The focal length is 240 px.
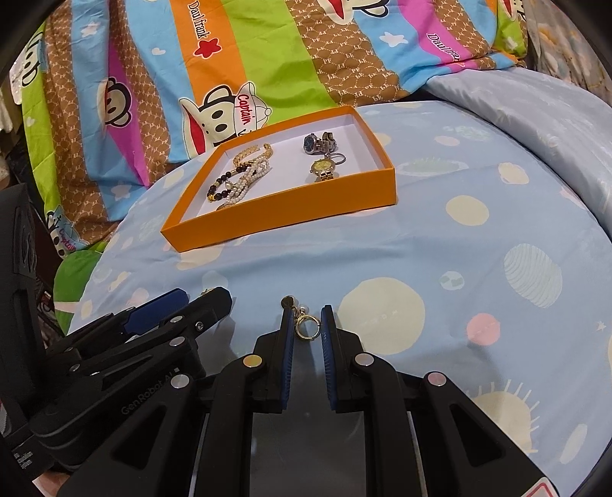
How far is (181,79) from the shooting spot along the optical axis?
1.257ft

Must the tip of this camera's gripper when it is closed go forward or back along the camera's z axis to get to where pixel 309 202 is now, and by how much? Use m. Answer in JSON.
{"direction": "forward", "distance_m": 0.042}

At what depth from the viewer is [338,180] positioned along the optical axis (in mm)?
156

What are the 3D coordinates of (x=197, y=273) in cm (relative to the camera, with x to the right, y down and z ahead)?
(-9.4, 1.4, 18.8)

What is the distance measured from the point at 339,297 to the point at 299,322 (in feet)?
0.089

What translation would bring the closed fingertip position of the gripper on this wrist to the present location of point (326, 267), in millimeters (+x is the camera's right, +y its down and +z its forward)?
(11, -30, 23)

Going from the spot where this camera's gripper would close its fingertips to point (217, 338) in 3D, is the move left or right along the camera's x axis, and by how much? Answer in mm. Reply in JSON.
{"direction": "left", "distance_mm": 61}

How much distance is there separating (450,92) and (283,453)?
48.6 centimetres

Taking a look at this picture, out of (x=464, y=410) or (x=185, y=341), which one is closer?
(x=464, y=410)

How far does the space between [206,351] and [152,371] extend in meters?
0.077

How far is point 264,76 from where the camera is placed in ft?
1.311

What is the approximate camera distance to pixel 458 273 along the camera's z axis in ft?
0.389

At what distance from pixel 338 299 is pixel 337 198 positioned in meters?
0.075

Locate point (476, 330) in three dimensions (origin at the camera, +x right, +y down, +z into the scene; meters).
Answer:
(0.086, 0.037, 0.094)

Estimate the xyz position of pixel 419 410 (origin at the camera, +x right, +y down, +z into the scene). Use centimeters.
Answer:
(3.8, 5.2, 6.1)

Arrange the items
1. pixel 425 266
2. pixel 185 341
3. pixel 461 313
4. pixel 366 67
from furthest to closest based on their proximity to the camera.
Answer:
pixel 366 67, pixel 425 266, pixel 461 313, pixel 185 341

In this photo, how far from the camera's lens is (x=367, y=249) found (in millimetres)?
151

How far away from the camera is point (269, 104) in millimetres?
435

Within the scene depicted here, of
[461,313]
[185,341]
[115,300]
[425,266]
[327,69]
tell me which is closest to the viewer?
[185,341]

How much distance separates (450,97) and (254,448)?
498 millimetres

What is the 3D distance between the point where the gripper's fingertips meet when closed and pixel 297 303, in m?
0.015

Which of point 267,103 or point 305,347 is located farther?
point 267,103

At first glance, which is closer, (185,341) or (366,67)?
(185,341)

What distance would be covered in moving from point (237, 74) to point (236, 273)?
494 mm

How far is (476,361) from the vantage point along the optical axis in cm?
8.5

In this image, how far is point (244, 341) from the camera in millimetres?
134

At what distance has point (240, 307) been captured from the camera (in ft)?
0.499
